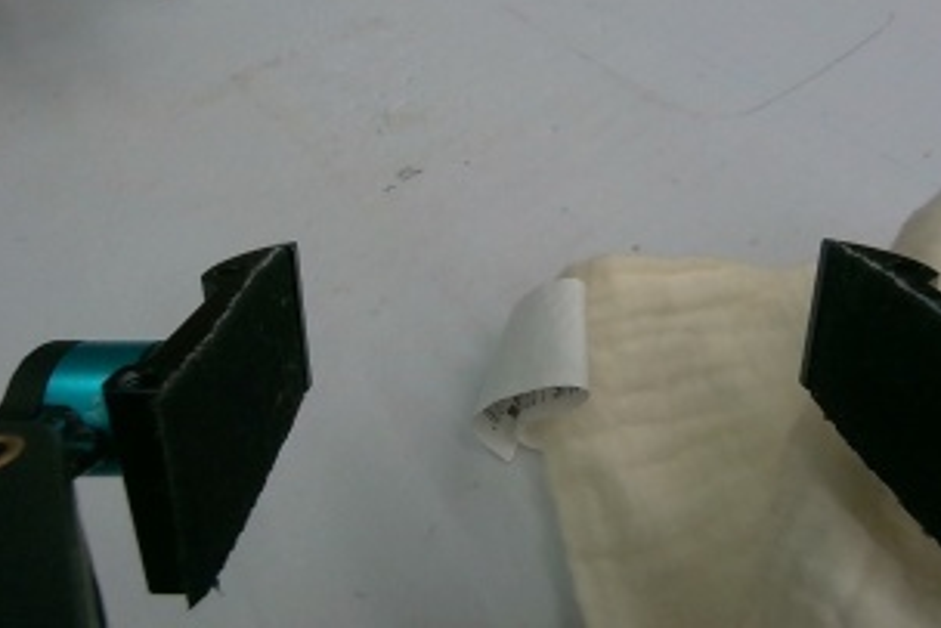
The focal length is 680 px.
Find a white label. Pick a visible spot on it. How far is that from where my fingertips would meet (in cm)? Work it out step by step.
Where the fingertips would meet: at (538, 295), depth ≈ 11.2 cm
White label: at (537, 363), depth ≈ 16.2 cm
Forward = object depth - fingertip depth = 16.2 - 11.2 = 5.0 cm
Right of the fingertips ≈ 0.4 cm
Down from the fingertips ≈ 1.9 cm
Distance = sqrt(forward^2 + right^2 + down^2) = sqrt(5.0^2 + 0.4^2 + 1.9^2) = 5.4 cm
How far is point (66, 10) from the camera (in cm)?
32.3
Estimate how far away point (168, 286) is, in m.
0.206
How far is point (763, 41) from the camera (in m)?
0.289
